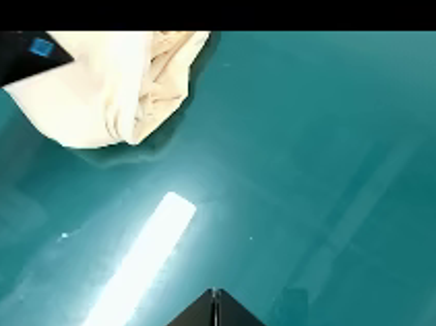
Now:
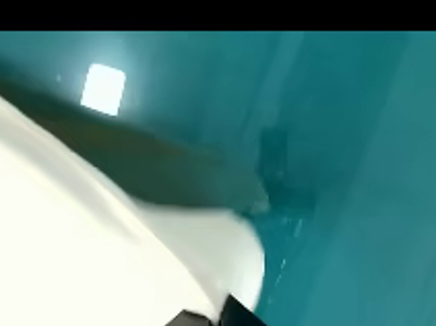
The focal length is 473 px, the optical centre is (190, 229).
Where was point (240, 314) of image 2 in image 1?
on the gripper
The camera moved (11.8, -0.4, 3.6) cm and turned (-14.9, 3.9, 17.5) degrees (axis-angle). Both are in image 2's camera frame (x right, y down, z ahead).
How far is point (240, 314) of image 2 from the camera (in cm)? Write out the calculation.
Match in image 1: it moves with the camera, so can't triangulate
Depth by eye: about 14.2 cm
